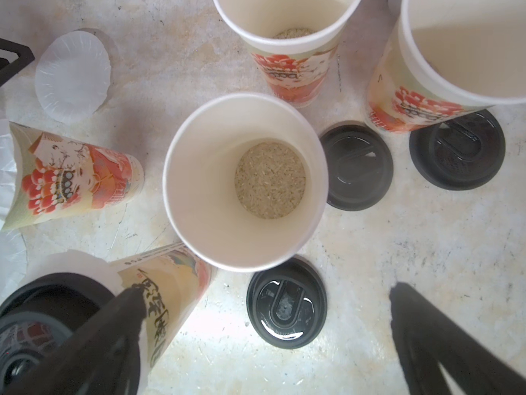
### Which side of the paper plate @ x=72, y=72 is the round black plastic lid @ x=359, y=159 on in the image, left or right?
Right

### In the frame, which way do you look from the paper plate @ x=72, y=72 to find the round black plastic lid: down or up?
Down

